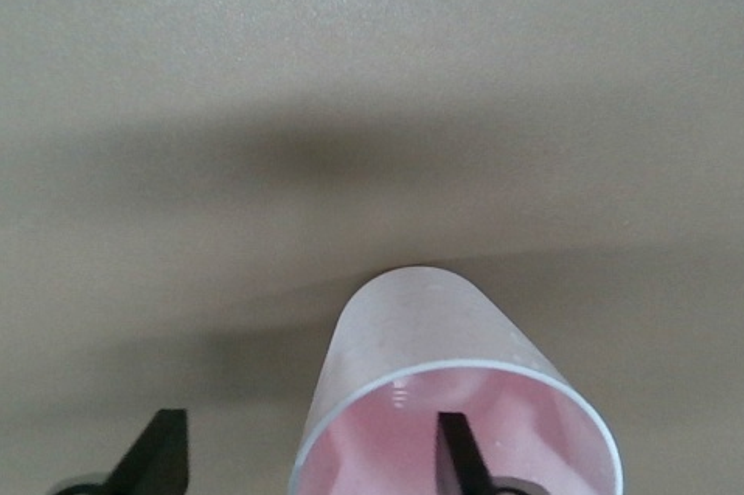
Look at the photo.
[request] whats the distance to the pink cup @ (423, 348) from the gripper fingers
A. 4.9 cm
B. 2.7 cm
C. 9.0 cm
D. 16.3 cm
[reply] A
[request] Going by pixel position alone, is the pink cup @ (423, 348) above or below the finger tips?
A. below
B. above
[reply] B
